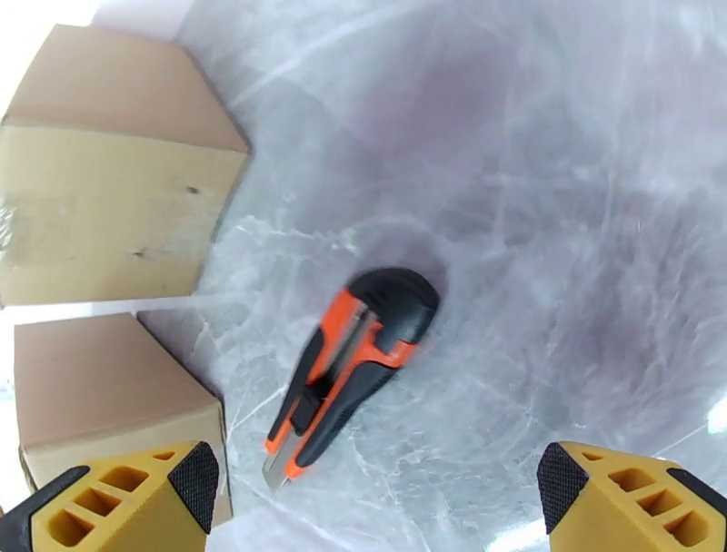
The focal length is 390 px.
Question: Based on this photo, what's the distance between the spot at [156, 106] and the spot at [169, 488]?
[A] 20.9 cm
[B] 40.3 cm
[C] 10.8 cm
[D] 5.6 cm
Answer: [A] 20.9 cm

Question: distance from camera to the spot at [169, 488]?
[A] 4.6 cm
[B] 6.6 cm
[C] 3.3 cm
Answer: [B] 6.6 cm

Question: Compute the depth of the spot at [623, 417] in camera coordinates.
[A] 47.5 cm
[B] 101.7 cm
[C] 22.2 cm
[D] 10.4 cm
Answer: [D] 10.4 cm

Question: The spot at [416, 520] — depth?
[A] 8.1 cm
[B] 15.7 cm
Answer: [B] 15.7 cm

Question: distance the spot at [396, 286] and the spot at [276, 83]
[A] 26.1 cm
[B] 15.4 cm
[C] 75.2 cm
[D] 44.3 cm
Answer: [B] 15.4 cm

Question: Kindly provide the distance between the spot at [399, 207] and the spot at [623, 417].
[A] 2.0 cm
[B] 3.6 cm
[C] 12.1 cm
[D] 6.6 cm
Answer: [C] 12.1 cm

Question: Does the spot at [156, 106] fall at a range of less than 40 cm from the camera?
[A] Yes
[B] No
Answer: [A] Yes

